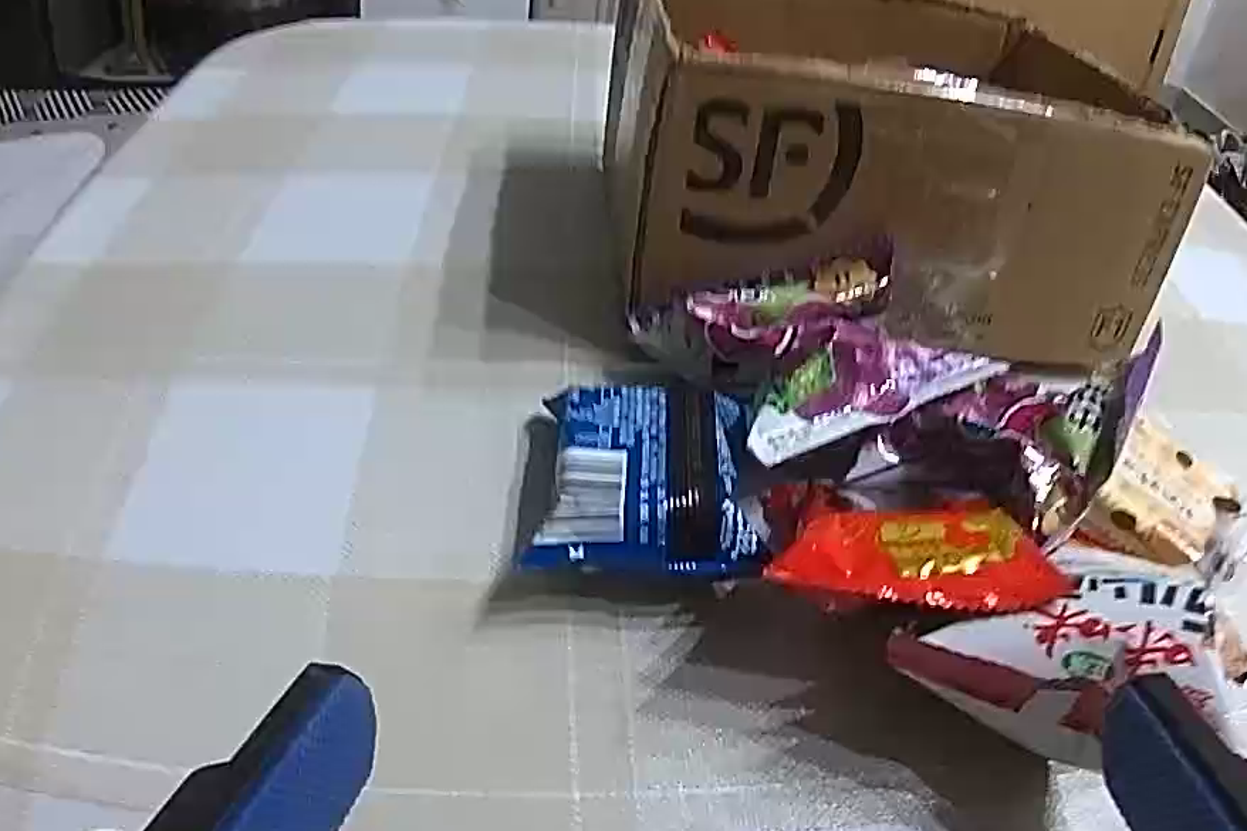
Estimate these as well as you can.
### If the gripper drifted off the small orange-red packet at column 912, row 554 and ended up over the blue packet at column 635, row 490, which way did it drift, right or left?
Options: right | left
left

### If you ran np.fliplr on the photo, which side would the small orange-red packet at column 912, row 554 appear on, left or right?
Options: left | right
left

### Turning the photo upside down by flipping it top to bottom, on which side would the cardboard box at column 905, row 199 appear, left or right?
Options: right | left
right

